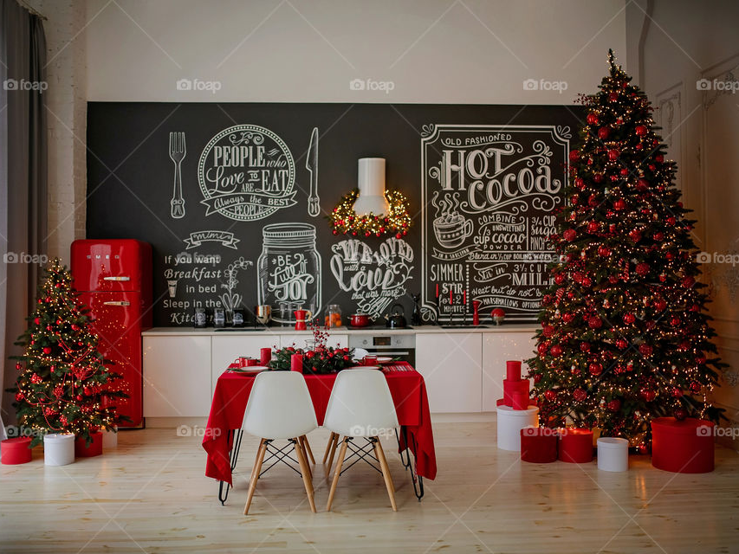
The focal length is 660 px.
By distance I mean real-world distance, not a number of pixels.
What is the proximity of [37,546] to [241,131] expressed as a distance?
423cm

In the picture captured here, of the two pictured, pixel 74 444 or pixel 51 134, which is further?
pixel 51 134

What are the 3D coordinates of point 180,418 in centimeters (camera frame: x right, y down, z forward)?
(-171, 128, 594)

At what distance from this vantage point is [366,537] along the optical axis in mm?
3436

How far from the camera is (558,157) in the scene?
6.66 meters

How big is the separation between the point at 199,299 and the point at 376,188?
6.67ft

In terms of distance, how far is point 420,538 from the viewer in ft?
11.2

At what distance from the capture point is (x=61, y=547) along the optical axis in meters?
3.27

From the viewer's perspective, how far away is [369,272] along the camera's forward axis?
6.54 m

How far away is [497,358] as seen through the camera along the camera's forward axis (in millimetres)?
6066

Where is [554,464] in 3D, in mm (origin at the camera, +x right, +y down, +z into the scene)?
(1343, 1360, 4812)

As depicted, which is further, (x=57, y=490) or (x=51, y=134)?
(x=51, y=134)

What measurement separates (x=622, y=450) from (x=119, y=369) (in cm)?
414

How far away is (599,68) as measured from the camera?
21.7ft

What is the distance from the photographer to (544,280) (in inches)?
261

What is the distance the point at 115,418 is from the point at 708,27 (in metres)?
5.74

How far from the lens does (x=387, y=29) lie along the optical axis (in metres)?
6.43

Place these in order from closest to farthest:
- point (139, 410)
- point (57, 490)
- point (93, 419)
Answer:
point (57, 490) < point (93, 419) < point (139, 410)

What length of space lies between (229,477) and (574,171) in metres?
3.38

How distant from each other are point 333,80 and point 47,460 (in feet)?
13.7

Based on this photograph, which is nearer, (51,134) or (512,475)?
(512,475)

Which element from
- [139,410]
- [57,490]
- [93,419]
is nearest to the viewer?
[57,490]

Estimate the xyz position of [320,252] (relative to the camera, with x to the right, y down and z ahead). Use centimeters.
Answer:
(-49, -24, 649)
